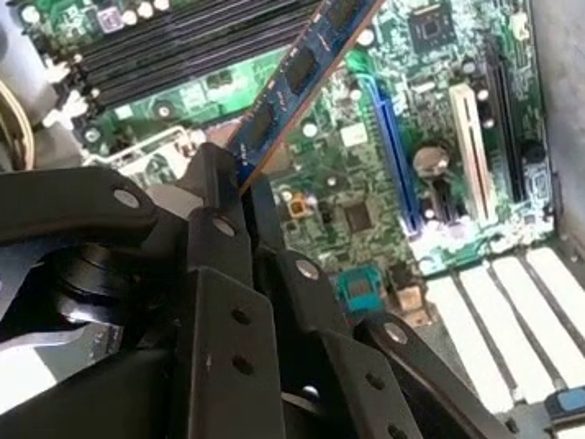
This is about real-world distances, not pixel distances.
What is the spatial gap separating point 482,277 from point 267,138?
0.993 feet

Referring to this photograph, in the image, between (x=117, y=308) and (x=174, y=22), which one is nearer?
(x=117, y=308)

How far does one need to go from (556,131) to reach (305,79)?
273 mm

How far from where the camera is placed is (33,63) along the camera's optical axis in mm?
337

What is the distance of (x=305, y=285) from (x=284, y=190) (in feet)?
0.877

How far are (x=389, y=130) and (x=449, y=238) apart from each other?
9.2cm

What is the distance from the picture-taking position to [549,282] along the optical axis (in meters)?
0.402

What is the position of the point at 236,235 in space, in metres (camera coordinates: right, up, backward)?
(-0.011, -0.003, -0.121)

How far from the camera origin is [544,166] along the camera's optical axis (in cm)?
39.6

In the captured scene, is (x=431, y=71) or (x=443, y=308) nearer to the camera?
(x=431, y=71)

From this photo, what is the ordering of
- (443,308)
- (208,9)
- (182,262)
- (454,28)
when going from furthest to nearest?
(443,308) > (454,28) > (208,9) > (182,262)

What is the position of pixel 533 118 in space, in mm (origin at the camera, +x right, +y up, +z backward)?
(132, 56, -378)

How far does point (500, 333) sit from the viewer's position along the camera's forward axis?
0.378m

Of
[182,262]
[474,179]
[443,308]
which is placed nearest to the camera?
[182,262]

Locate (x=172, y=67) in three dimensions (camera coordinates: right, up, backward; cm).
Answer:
(-6.3, 7.9, -33.2)

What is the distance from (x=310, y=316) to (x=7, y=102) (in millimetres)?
292

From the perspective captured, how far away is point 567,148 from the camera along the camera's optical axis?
37.0cm

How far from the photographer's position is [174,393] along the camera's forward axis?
0.078 m

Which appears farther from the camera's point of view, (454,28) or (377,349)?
(454,28)

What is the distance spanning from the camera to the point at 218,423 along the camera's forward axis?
72 mm

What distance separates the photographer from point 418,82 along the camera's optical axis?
35.8cm

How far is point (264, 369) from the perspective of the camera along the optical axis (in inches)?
3.35
